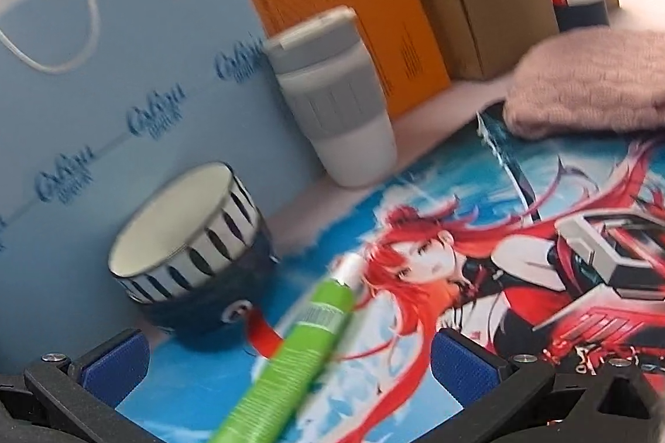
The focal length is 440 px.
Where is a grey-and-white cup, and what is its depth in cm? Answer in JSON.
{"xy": [339, 97], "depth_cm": 32.9}
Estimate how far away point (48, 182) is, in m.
0.290
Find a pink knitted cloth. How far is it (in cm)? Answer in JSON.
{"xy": [626, 85], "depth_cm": 24.6}
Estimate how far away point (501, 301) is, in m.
0.215
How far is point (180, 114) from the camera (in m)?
0.336
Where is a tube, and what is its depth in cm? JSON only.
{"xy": [292, 366], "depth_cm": 22.9}
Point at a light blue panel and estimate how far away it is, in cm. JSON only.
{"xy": [81, 120], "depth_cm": 29.5}
